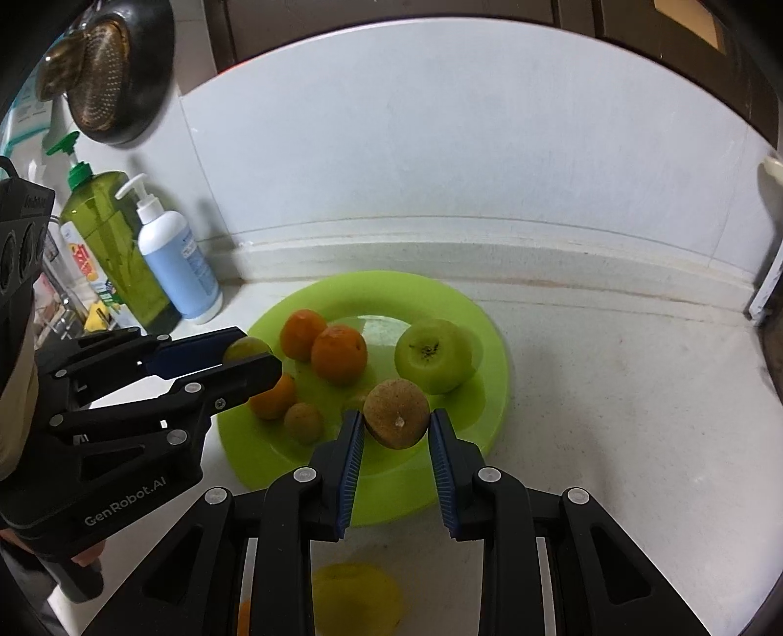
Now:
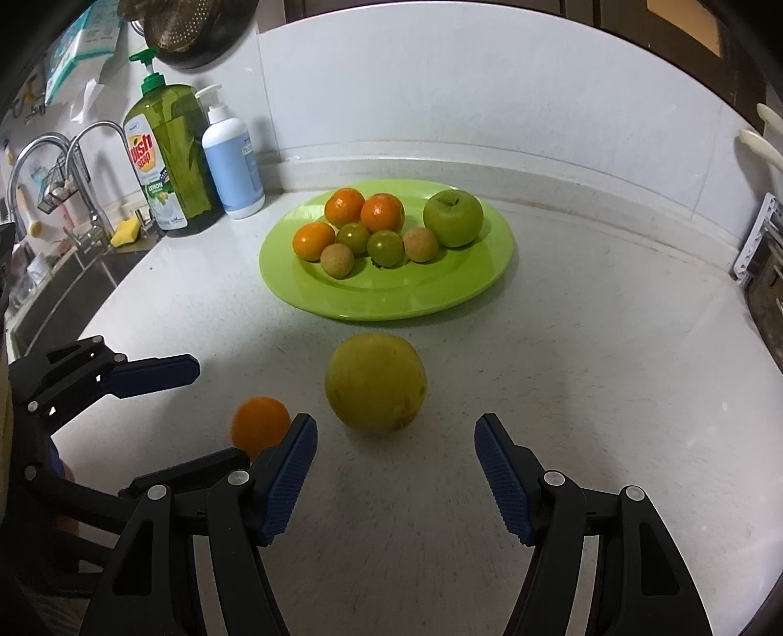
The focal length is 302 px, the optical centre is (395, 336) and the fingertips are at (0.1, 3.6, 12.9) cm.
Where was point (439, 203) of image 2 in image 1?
[413, 351]
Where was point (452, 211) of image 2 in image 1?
[431, 363]
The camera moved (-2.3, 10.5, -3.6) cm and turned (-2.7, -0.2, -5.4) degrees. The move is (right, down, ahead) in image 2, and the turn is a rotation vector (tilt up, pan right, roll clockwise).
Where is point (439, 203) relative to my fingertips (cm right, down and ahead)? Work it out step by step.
In image 1: (413, 351)
Lens distortion: too large to triangulate
Depth ≈ 22.1 cm
Right of the camera ≈ 3.4 cm
Down from the camera ≈ -10.5 cm
From the fingertips = (right, down, depth) - fingertips = (3.4, -10.5, 22.1) - (0.1, 3.6, 12.9) = (3.3, -14.1, 9.2) cm
Between the fingers? no
